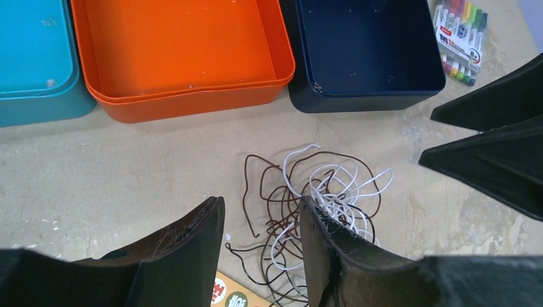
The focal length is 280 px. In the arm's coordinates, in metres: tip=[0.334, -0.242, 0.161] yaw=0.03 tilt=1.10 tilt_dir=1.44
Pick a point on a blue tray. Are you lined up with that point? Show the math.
Blue tray: pixel (44, 94)
Where the gripper would land if it went straight down: (225, 212)
Offset right in the image ≈ -0.148 m
Offset up in the image ≈ 0.083 m
Image right, in the arm's axes = (cos(yaw), sin(yaw)) = (cos(0.03), sin(0.03)) = (1.000, 0.030)
Image up, in the arm's axes = (-sin(yaw), cos(yaw)) = (-0.030, 1.000)
Move = offset right × image right + offset up × image up = -0.148 × (1.000, 0.030) + 0.083 × (-0.030, 1.000) = (-0.150, 0.079) m
New position = tip + move = (0.334, -0.242) + (-0.150, 0.079) = (0.184, -0.163) m
Length of the move = √((-0.150)² + 0.079²) = 0.170 m
Lined up (within 0.02 m)? 0.170 ≥ 0.02, so no
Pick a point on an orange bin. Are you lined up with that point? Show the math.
Orange bin: pixel (186, 57)
Where the gripper would land if it went straight down: (225, 212)
Offset right in the image ≈ -0.050 m
Offset up in the image ≈ 0.164 m
Image right, in the arm's axes = (cos(yaw), sin(yaw)) = (cos(0.03), sin(0.03)) = (1.000, 0.030)
Image up, in the arm's axes = (-sin(yaw), cos(yaw)) = (-0.030, 1.000)
Move = offset right × image right + offset up × image up = -0.050 × (1.000, 0.030) + 0.164 × (-0.030, 1.000) = (-0.055, 0.163) m
New position = tip + move = (0.334, -0.242) + (-0.055, 0.163) = (0.279, -0.079) m
Length of the move = √((-0.055)² + 0.163²) = 0.172 m
Lined up (within 0.02 m)? 0.172 ≥ 0.02, so no
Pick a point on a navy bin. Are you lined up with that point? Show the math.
Navy bin: pixel (364, 44)
Where the gripper would land if it went straight down: (225, 212)
Offset right in the image ≈ 0.179 m
Offset up in the image ≈ 0.227 m
Image right, in the arm's axes = (cos(yaw), sin(yaw)) = (cos(0.03), sin(0.03)) = (1.000, 0.030)
Image up, in the arm's axes = (-sin(yaw), cos(yaw)) = (-0.030, 1.000)
Move = offset right × image right + offset up × image up = 0.179 × (1.000, 0.030) + 0.227 × (-0.030, 1.000) = (0.172, 0.232) m
New position = tip + move = (0.334, -0.242) + (0.172, 0.232) = (0.506, -0.010) m
Length of the move = √(0.172² + 0.232²) = 0.289 m
Lined up (within 0.02 m)? 0.289 ≥ 0.02, so no
